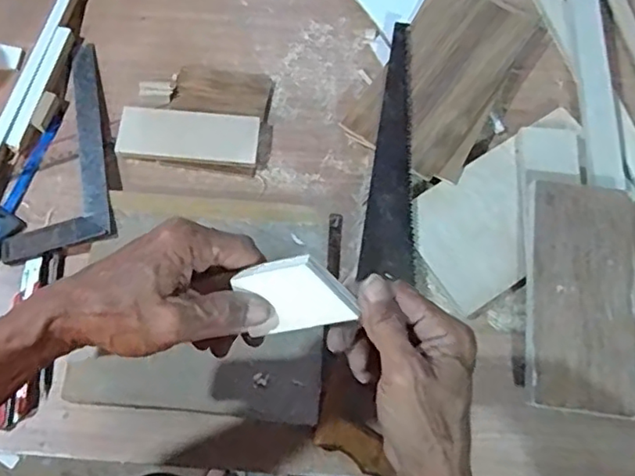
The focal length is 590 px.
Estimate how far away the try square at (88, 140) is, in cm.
63.4
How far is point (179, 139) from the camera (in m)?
0.630
